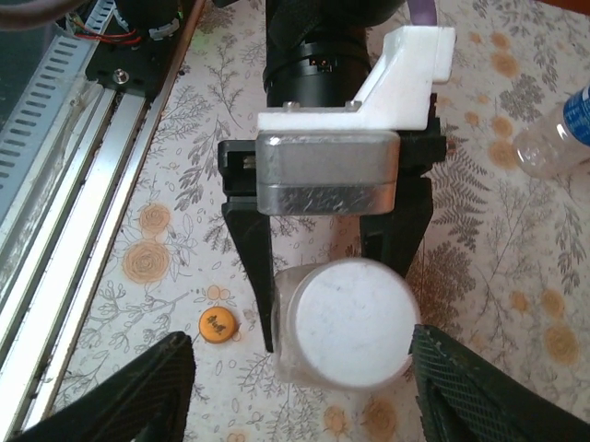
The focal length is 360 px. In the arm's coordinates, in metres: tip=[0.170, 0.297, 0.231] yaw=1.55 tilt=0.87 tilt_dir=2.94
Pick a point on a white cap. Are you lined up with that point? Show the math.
White cap: pixel (355, 322)
Spot straight below the gripper: (298, 345)
Error right in the image ~ 0.016 m
Error up in the image ~ 0.006 m
Image right, in the arm's axes = (cos(yaw), sin(yaw)) = (cos(1.55), sin(1.55)) = (0.021, 1.000)
Image up, in the arm's axes = (-sin(yaw), cos(yaw)) = (-1.000, 0.021)
Move = error right * image right + error up * image up = 0.016 * (0.021, 1.000) + 0.006 * (-1.000, 0.021) = (-0.006, 0.016) m
New position = tip + move = (0.170, 0.297) + (-0.006, 0.016) = (0.164, 0.313) m
Length of the move = sqrt((-0.006)**2 + 0.016**2) = 0.017 m
Lined up (within 0.02 m)? 0.017 < 0.02, so yes
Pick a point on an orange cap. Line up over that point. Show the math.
Orange cap: pixel (218, 325)
Spot straight below the gripper: (298, 345)
Error right in the image ~ -0.027 m
Error up in the image ~ 0.026 m
Image right, in the arm's axes = (cos(yaw), sin(yaw)) = (cos(1.55), sin(1.55)) = (0.021, 1.000)
Image up, in the arm's axes = (-sin(yaw), cos(yaw)) = (-1.000, 0.021)
Move = error right * image right + error up * image up = -0.027 * (0.021, 1.000) + 0.026 * (-1.000, 0.021) = (-0.027, -0.026) m
New position = tip + move = (0.170, 0.297) + (-0.027, -0.026) = (0.143, 0.271) m
Length of the move = sqrt((-0.027)**2 + (-0.026)**2) = 0.037 m
Lined up before the move (within 0.02 m)? 0.037 >= 0.02, so no
